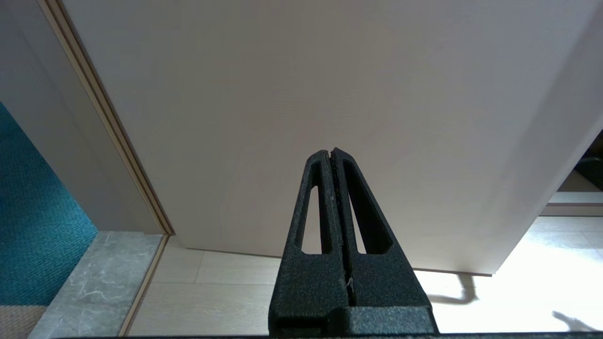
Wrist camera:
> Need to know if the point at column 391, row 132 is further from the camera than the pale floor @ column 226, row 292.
no
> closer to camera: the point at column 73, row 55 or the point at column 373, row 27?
point at column 373, row 27
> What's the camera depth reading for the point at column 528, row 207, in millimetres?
683
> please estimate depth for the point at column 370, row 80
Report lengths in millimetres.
531
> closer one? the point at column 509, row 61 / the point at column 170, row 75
point at column 509, row 61
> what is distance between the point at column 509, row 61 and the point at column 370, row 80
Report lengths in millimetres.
218
